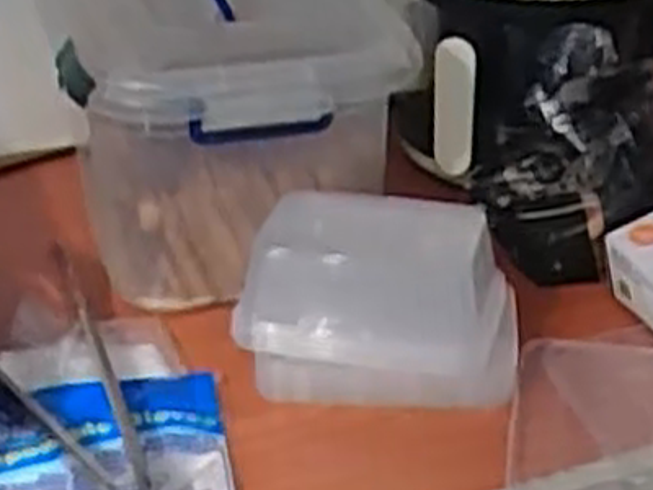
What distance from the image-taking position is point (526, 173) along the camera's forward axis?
0.964 m

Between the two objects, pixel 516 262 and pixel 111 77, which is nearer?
pixel 111 77

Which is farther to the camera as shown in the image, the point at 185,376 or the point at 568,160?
the point at 568,160

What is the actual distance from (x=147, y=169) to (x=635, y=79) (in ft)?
1.289

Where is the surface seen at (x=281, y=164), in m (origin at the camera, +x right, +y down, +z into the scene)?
(-0.032, -0.058, 0.912)

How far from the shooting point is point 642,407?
872 mm

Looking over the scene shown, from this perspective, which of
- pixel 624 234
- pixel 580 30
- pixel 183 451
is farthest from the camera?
pixel 580 30

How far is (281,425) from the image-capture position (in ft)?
2.760

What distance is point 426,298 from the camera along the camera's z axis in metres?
0.825

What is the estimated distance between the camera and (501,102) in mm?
1051

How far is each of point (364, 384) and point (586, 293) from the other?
8.74 inches

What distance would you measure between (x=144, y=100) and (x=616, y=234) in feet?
1.153

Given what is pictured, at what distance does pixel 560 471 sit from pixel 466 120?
34.3 cm

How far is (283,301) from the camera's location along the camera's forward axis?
0.834m

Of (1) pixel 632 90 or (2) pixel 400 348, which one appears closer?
(2) pixel 400 348

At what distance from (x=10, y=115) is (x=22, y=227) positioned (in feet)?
0.447

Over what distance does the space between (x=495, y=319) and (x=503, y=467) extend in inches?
4.66

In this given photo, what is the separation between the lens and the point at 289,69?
835 mm

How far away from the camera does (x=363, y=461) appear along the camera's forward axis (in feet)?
2.613

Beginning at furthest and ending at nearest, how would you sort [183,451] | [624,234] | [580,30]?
1. [580,30]
2. [624,234]
3. [183,451]

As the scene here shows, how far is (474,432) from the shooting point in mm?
824

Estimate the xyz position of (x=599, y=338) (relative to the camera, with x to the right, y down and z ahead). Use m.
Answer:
(0.196, 0.068, 0.906)

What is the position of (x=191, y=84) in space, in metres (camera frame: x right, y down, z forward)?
(-0.086, -0.103, 0.825)
